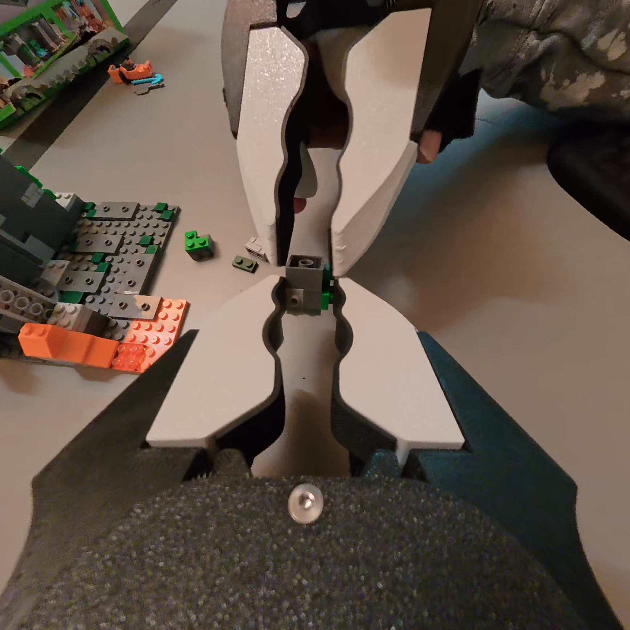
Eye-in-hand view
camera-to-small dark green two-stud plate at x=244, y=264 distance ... 19.7 centimeters
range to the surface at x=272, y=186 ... 11.8 centimeters
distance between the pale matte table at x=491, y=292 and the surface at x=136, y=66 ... 41.8 centimeters
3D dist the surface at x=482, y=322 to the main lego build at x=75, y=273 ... 26.8 centimeters
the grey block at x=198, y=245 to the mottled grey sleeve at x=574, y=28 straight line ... 25.1 centimeters
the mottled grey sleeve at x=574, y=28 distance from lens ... 15.5 centimeters
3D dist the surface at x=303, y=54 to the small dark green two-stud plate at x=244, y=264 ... 11.9 centimeters
